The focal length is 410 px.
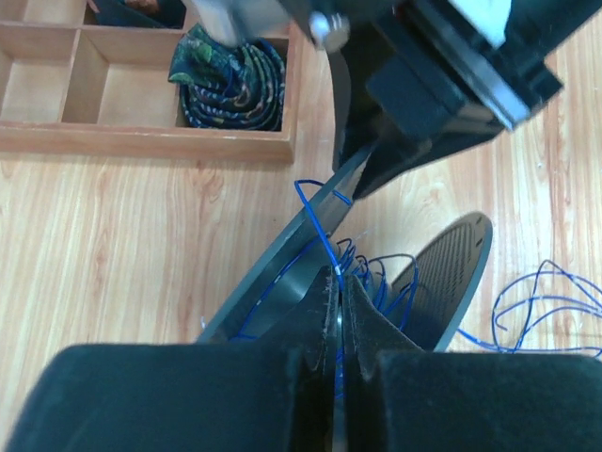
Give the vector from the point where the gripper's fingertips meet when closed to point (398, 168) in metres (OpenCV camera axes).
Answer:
(0.026, -0.044, 0.017)

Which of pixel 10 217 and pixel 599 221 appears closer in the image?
pixel 599 221

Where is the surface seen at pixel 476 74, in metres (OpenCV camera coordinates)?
(0.044, -0.038, 0.097)

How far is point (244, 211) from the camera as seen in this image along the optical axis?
13.68 inches

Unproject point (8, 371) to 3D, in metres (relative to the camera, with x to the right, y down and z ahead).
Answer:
(-0.222, 0.112, 0.331)

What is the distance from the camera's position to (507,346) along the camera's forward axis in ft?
1.01

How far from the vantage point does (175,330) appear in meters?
0.33

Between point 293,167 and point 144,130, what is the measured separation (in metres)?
0.12

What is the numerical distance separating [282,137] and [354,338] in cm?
24.1

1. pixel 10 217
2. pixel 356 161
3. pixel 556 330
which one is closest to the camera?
pixel 356 161

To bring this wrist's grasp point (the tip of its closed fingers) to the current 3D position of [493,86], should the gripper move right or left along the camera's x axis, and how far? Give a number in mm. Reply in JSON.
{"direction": "right", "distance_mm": 33}

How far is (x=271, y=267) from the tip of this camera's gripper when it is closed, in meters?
0.03

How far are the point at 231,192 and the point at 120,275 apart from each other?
0.363 ft

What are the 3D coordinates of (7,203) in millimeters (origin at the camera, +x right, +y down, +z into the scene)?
(-243, -18, 363)

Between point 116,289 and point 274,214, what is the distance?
140 millimetres

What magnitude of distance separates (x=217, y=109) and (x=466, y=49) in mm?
241

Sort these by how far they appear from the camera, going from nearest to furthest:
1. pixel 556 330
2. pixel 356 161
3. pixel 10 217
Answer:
1. pixel 356 161
2. pixel 556 330
3. pixel 10 217

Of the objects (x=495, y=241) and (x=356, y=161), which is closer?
(x=356, y=161)

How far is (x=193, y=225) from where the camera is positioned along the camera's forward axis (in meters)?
0.35

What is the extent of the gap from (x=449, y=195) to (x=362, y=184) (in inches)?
6.85

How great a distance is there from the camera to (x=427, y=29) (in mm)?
100

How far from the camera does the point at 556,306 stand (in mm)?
311

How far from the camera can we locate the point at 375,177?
0.18 metres

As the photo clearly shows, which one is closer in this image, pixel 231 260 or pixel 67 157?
pixel 231 260

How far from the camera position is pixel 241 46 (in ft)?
1.02

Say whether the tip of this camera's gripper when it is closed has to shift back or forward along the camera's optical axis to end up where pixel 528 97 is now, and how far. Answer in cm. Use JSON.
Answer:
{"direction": "back", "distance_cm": 5.1}

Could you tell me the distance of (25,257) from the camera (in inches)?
13.82
